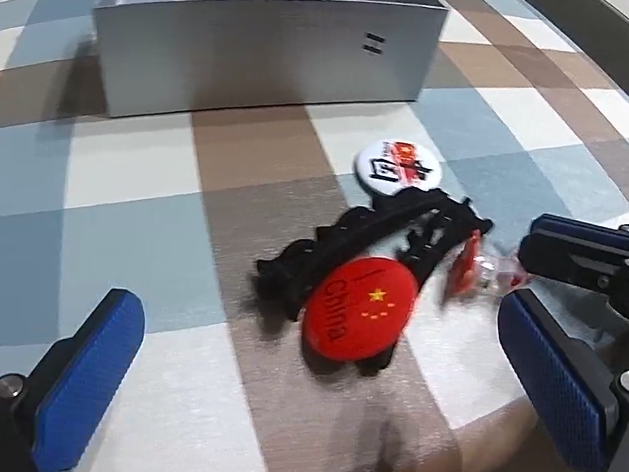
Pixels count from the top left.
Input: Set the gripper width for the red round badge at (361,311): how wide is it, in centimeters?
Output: about 4.3 centimeters
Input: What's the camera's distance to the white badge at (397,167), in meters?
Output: about 0.205 meters
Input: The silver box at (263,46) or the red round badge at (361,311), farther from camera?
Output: the silver box
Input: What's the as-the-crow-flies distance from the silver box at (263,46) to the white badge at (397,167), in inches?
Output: about 3.4 inches
